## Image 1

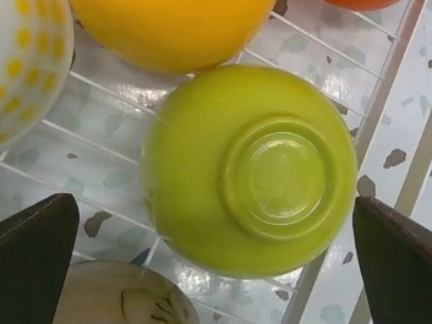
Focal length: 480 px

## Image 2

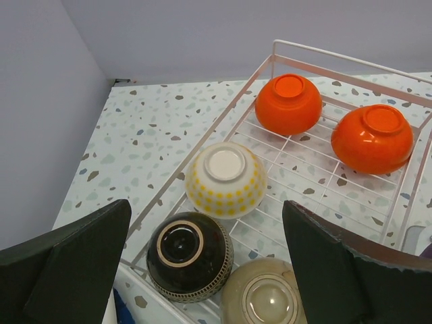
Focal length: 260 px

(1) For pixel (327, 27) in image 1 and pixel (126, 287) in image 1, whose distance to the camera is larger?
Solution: pixel (327, 27) in image 1
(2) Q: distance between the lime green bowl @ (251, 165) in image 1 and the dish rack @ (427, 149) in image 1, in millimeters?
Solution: 85 mm
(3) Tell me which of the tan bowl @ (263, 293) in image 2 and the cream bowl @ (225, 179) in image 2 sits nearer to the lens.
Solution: the tan bowl
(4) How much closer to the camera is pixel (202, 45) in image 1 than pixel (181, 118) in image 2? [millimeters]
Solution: 325 mm
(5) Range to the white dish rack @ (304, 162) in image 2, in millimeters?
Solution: 450 mm
